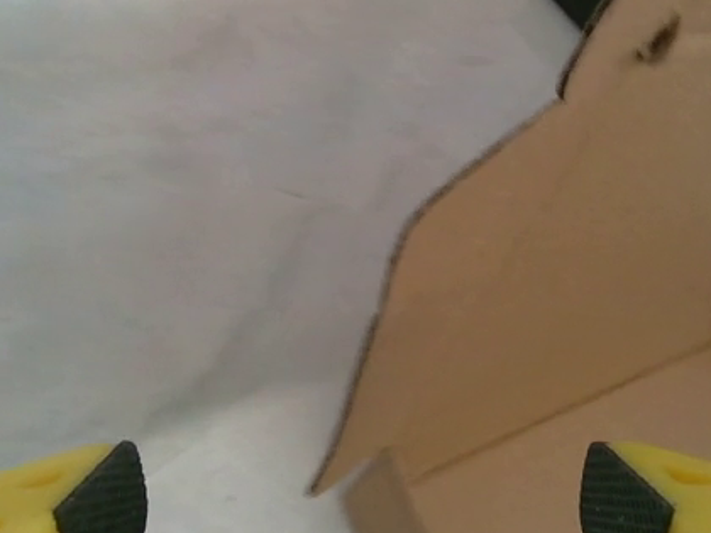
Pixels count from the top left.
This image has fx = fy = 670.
Estimate the distance from the camera to pixel (165, 239). Use mm. Answer in a sentence.

Seen from the camera, pixel (165, 239) lies at a depth of 304 millimetres.

what is distance of pixel (645, 428) to the camera
Use mm. Tell me briefly.

Pixel (645, 428) lies at roughly 333 millimetres from the camera.

Which one is closer to the lens, pixel (11, 181) or pixel (418, 14), in this image? Answer in a sentence.

Between pixel (11, 181) and pixel (418, 14), the lens is nearest to pixel (11, 181).

Need depth of pixel (336, 22) from the camera. Use mm. Tell me briefly.

The picture puts pixel (336, 22) at a depth of 428 millimetres.

How far is pixel (93, 32) from me, looking through this camera? Use mm. Answer in a sentence.

From the viewpoint of this photo, pixel (93, 32) is 356 millimetres away.

How far away from the viewer does pixel (43, 281) sit? Use mm. Answer in a sentence.

Seen from the camera, pixel (43, 281) lies at a depth of 275 millimetres.

Find the real distance, not the image one, between pixel (418, 14) and pixel (645, 428). Use mm. Answer in a sentence.

The vector from pixel (418, 14) to pixel (645, 428) has a length of 308 millimetres.

